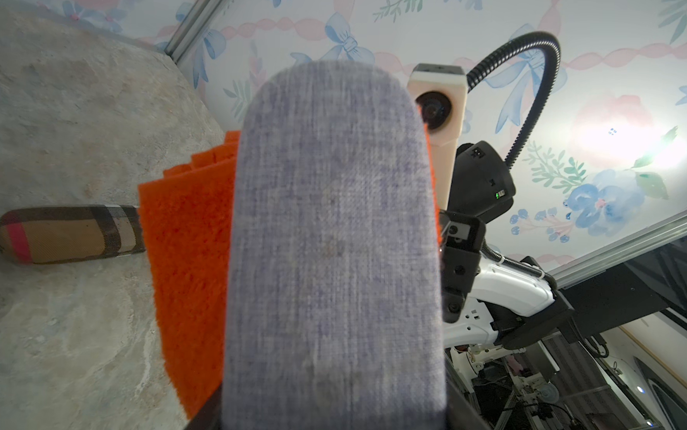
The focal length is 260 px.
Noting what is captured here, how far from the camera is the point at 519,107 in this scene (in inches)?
23.06

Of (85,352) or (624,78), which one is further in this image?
(624,78)

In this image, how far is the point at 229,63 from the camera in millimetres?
692

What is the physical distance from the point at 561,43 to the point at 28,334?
2.944 feet

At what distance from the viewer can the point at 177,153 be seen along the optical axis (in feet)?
1.646

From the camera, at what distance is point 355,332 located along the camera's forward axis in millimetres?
65

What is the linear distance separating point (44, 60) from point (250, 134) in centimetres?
55.1

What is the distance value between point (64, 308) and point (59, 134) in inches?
9.05

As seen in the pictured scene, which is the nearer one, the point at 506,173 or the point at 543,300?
the point at 506,173

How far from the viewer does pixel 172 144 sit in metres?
0.503

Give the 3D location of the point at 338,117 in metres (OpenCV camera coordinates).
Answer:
(-0.002, -0.025, 0.071)

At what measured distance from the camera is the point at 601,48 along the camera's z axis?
1.744 ft

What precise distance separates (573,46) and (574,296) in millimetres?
583

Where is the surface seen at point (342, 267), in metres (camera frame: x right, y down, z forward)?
(0.000, 0.013, 0.067)

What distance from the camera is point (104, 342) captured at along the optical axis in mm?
270

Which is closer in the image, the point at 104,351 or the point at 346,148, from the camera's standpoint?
the point at 346,148

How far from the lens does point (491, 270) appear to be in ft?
1.159
